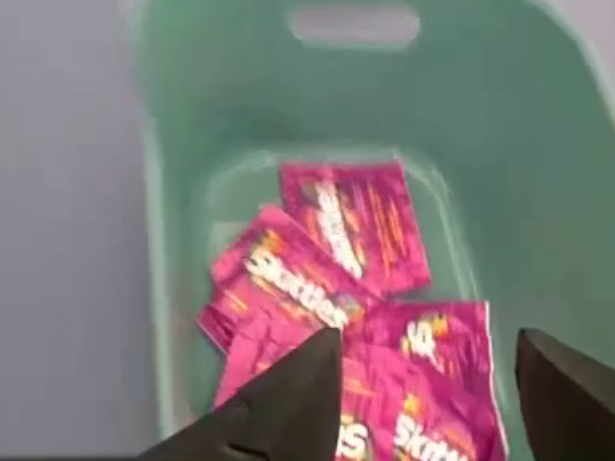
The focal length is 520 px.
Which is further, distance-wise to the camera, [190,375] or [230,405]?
[190,375]

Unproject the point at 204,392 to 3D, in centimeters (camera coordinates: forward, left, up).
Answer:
(23.7, 4.5, -7.2)

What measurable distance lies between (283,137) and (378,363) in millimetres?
128

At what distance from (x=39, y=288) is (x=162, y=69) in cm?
11.7

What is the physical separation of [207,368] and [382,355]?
8.1cm

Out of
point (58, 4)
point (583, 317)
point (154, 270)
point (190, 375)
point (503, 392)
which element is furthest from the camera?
point (58, 4)

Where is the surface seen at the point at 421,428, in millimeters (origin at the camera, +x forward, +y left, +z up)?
(233, -53, -92)

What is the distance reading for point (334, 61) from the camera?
24.4 cm

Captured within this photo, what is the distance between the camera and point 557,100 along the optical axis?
0.743ft

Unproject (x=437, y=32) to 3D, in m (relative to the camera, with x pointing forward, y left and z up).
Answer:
(0.234, -0.059, 0.089)

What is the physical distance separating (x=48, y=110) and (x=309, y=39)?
0.140 metres

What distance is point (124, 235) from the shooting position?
26.4 cm

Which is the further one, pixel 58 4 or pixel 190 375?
pixel 58 4

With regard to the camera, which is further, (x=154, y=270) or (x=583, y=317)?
(x=583, y=317)

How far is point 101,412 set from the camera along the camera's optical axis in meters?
0.232

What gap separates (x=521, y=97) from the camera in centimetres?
24.1

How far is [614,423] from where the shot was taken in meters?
0.062

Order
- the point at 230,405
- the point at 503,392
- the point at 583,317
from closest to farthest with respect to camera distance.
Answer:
the point at 230,405 < the point at 583,317 < the point at 503,392

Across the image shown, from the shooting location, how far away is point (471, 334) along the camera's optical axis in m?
0.263

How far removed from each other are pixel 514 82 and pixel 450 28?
41 millimetres

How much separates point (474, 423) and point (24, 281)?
0.216m

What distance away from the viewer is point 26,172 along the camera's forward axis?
268mm

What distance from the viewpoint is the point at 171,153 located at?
0.224 metres
